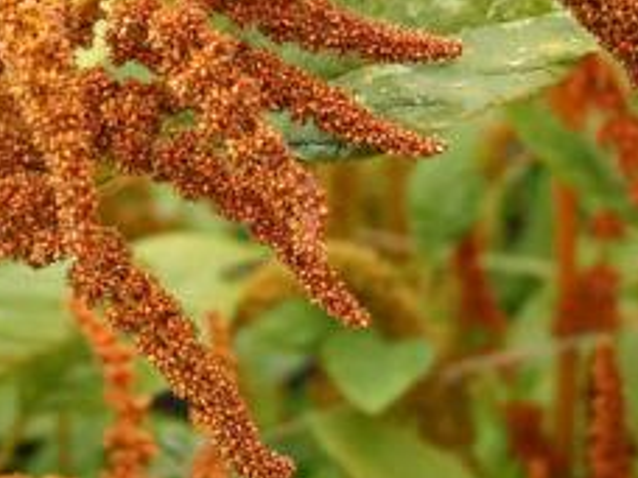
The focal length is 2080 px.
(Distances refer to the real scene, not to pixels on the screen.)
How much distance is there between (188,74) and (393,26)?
12 cm

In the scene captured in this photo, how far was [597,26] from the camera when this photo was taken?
2.19 feet

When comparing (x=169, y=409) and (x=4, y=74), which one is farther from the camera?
(x=169, y=409)

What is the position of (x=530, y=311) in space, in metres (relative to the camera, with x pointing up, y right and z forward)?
(-0.05, 0.16, 1.61)

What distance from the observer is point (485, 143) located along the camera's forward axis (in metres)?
1.50

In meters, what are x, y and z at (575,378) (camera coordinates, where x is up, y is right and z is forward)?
(-0.09, 0.16, 1.37)

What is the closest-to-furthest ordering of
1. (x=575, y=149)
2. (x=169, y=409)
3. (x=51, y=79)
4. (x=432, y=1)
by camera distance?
(x=51, y=79) → (x=432, y=1) → (x=575, y=149) → (x=169, y=409)

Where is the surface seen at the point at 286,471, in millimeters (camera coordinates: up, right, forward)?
(-74, -11, 675)

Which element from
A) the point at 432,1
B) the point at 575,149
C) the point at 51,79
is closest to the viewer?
the point at 51,79

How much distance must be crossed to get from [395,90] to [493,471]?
0.84 meters

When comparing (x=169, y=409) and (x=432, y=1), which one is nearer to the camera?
(x=432, y=1)

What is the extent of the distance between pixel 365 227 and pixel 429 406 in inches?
7.9

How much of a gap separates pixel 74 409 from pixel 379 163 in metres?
0.41

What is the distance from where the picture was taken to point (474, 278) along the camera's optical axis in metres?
1.53

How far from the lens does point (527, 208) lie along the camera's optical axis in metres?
2.22

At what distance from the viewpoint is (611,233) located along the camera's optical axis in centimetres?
132

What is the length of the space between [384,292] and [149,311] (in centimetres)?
63

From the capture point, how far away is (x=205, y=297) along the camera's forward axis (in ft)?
4.17

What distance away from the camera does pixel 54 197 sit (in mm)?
680

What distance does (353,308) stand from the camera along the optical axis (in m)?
0.66

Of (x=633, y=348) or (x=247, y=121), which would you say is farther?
(x=633, y=348)

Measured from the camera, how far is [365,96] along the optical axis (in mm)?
755

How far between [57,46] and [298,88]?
9 cm
